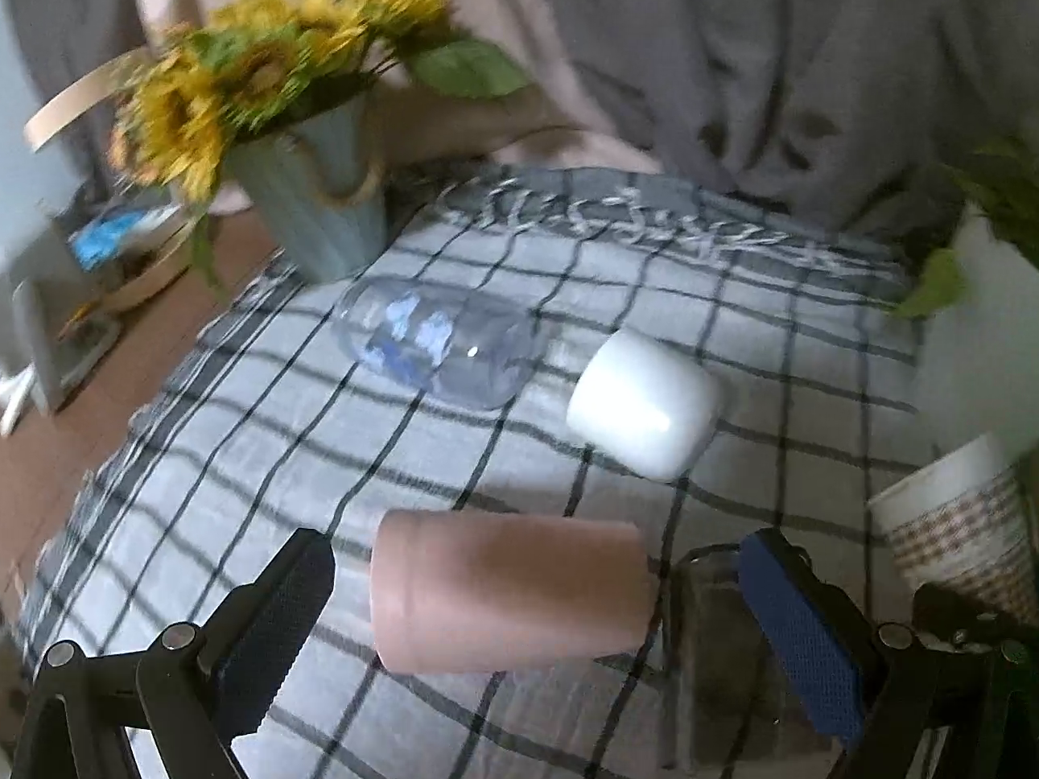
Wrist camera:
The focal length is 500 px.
required jaw opening for the small white cup at (x=642, y=402)	7 cm
the pink cup at (x=472, y=591) observed depth	17 cm
the small white cup at (x=642, y=402) distance to camera	23 cm
measured depth of the cloth at (x=530, y=776)	17 cm
